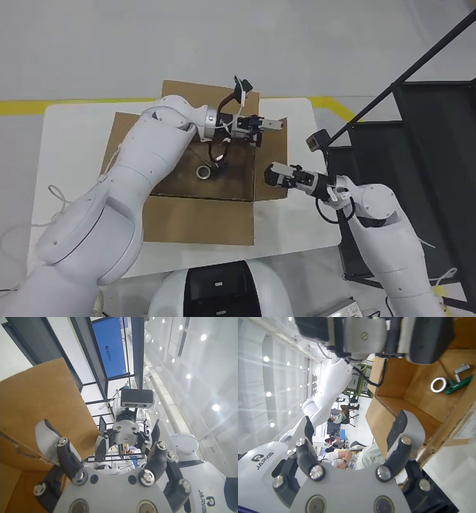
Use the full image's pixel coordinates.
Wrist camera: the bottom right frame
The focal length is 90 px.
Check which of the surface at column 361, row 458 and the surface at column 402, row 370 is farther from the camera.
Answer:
the surface at column 361, row 458
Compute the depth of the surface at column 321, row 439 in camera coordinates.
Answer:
561.2 cm
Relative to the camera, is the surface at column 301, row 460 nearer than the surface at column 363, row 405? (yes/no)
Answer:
yes
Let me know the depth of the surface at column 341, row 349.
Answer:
11.4 cm
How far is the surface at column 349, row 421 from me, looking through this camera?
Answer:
354.1 cm
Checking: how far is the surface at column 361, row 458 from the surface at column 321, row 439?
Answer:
540.6 cm
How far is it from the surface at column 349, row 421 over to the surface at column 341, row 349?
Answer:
346.7 cm
